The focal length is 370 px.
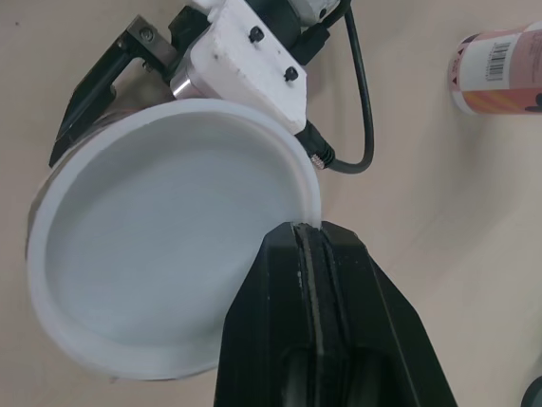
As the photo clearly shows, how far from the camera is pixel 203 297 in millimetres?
101

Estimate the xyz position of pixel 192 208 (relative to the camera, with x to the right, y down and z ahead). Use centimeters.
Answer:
(-2.1, 0.1, 9.7)

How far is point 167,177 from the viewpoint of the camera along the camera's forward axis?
0.092m

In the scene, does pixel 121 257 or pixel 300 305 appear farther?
pixel 121 257

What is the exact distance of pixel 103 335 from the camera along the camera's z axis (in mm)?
87

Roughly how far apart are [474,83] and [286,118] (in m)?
0.236

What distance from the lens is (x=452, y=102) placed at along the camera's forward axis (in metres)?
0.305

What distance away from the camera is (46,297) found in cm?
7.5

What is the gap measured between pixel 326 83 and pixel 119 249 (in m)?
0.195

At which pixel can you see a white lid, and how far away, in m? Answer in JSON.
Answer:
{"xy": [159, 251], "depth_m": 0.096}

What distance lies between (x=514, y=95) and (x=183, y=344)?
0.920 feet

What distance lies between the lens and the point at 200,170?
0.314 ft

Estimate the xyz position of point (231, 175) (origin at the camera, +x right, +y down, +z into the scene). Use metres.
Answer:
(-0.011, -0.007, 0.099)

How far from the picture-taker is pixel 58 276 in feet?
0.263

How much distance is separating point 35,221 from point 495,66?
303 millimetres

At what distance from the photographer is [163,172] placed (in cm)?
9.1

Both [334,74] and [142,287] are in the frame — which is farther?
[334,74]

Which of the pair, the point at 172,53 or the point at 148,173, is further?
the point at 172,53
